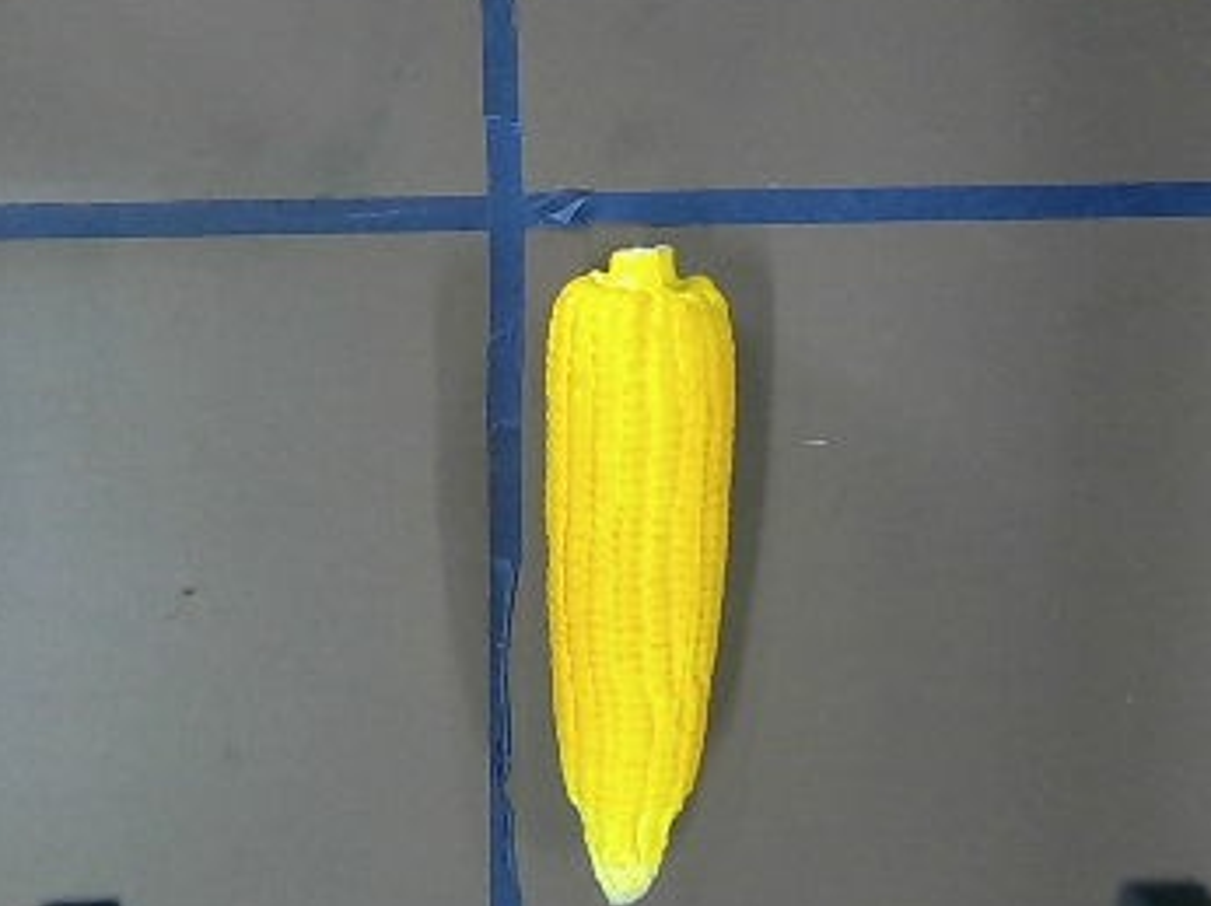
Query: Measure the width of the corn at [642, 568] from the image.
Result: 4.9 cm.
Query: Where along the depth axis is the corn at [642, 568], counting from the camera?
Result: 43.4 cm.
